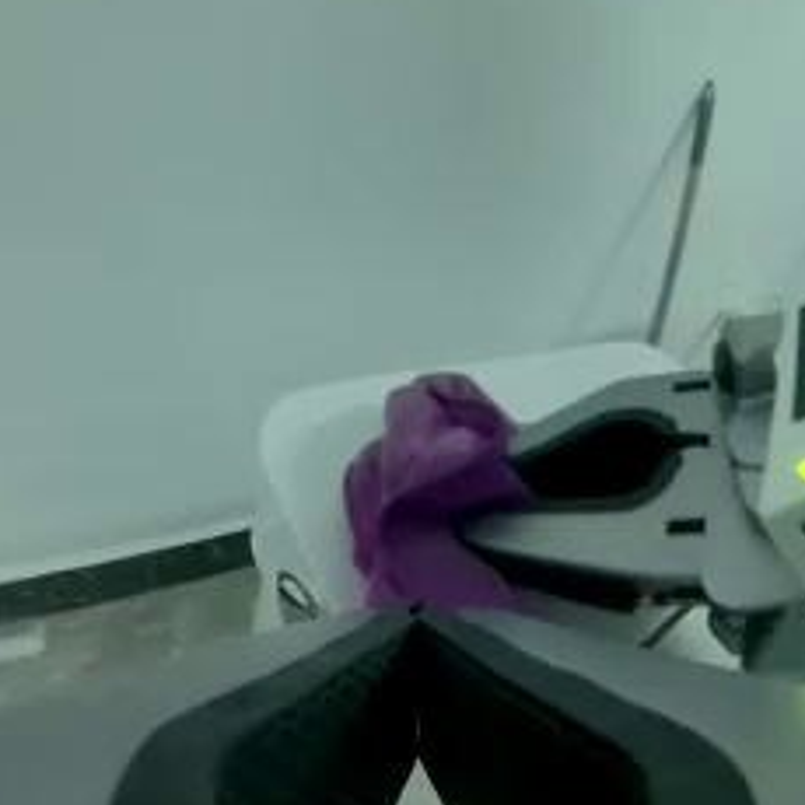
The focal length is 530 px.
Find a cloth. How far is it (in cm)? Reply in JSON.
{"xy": [425, 484], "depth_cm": 18.8}
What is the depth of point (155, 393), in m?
0.58
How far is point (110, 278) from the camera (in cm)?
49.2
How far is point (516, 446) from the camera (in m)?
0.21
